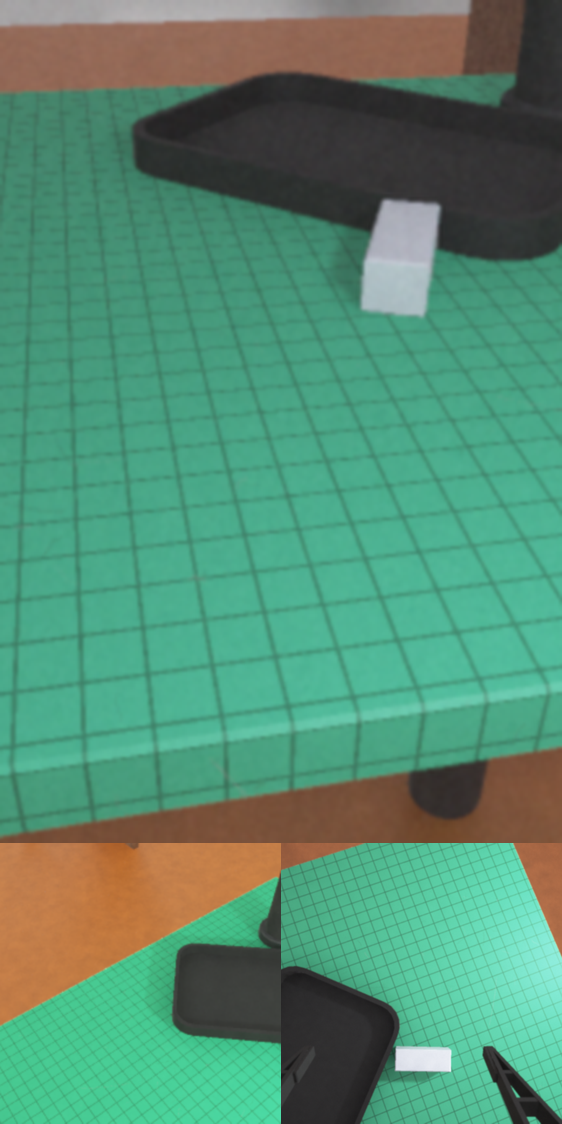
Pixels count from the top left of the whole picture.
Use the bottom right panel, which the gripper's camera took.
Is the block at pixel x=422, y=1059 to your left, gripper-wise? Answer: no
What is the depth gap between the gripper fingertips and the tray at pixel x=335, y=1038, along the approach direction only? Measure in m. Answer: 0.207 m
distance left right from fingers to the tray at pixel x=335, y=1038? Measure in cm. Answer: left: 11.4 cm
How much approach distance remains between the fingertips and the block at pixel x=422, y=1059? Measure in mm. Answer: 176 mm
